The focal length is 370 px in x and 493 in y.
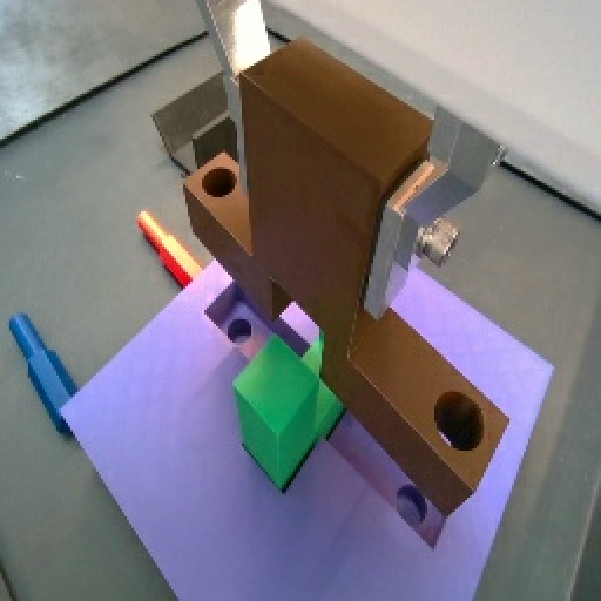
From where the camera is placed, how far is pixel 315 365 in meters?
0.234

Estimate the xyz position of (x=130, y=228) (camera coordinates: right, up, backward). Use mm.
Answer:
(-171, 58, -383)

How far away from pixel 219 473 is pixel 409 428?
0.377 ft

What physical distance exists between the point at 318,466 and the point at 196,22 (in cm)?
57.9

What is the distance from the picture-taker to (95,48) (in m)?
0.505

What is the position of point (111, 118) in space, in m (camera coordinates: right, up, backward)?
(-0.241, 0.184, -0.483)

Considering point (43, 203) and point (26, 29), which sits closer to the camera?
point (43, 203)

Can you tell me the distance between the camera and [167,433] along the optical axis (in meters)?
0.221

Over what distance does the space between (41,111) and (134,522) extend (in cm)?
45.5

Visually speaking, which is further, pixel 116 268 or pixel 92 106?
pixel 92 106

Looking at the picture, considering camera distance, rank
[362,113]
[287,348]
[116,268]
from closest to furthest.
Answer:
[362,113] < [287,348] < [116,268]

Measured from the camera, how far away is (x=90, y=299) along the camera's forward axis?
1.112 ft

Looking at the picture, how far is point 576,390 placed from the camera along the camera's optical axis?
29.7 cm

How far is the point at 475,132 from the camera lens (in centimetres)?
8.6

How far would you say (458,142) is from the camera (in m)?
0.089

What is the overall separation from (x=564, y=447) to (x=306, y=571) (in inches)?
8.59

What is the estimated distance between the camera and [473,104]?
0.066m

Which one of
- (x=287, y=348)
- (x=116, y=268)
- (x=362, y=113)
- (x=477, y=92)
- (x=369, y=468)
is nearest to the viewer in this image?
(x=477, y=92)

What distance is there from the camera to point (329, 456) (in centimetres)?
21.6

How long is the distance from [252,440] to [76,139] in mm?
421

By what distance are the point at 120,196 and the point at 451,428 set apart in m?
0.383

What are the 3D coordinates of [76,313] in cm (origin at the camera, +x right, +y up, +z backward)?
(-19.7, -0.7, -33.2)
